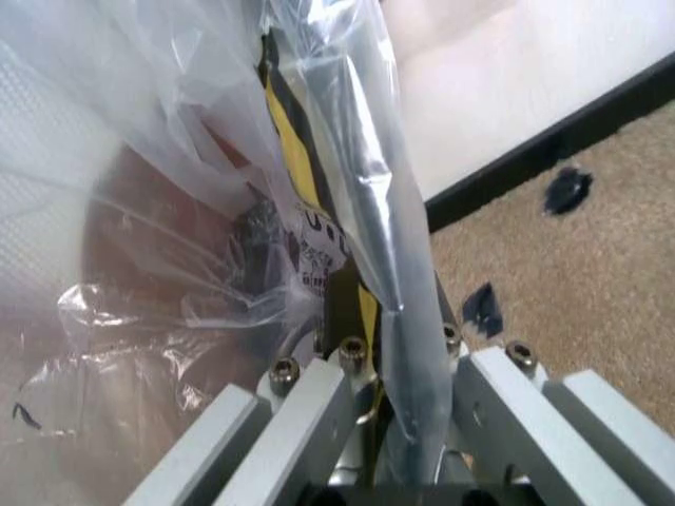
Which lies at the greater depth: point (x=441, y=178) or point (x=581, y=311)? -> point (x=441, y=178)
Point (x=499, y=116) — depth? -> 17.1 inches
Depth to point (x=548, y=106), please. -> 16.7 inches
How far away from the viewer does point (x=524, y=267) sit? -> 17.2 inches
